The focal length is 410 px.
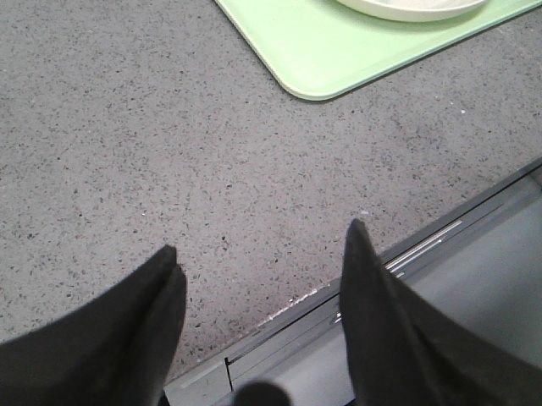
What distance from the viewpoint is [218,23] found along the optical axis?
1.292 ft

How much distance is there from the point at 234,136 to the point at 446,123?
178 millimetres

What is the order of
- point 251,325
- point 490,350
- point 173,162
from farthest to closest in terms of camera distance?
point 173,162
point 251,325
point 490,350

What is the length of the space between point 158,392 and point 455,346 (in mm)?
68

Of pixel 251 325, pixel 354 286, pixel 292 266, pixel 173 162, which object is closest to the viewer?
pixel 354 286

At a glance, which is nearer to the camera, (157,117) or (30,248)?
(30,248)

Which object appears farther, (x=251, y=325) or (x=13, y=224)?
(x=13, y=224)

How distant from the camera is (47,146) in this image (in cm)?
31.5

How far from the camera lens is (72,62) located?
359 mm

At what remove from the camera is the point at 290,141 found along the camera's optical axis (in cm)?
33.2

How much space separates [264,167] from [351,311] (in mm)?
215

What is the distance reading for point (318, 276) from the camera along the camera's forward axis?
278mm

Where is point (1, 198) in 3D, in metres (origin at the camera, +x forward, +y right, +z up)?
(0.292, -0.189, -0.010)

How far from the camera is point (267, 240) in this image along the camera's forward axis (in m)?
0.289

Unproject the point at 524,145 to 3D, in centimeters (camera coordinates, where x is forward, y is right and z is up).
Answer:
(34.4, 20.8, 3.2)

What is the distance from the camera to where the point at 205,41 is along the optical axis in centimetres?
38.1

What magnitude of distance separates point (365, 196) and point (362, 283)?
211 millimetres

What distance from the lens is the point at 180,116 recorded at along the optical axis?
0.337 meters

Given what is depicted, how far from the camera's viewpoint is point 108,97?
1.122ft

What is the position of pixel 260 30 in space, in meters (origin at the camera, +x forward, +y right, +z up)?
(0.390, -0.011, 0.144)

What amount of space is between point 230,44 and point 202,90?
6.0cm

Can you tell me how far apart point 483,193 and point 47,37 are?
1.282 ft

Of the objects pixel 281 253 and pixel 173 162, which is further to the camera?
pixel 173 162
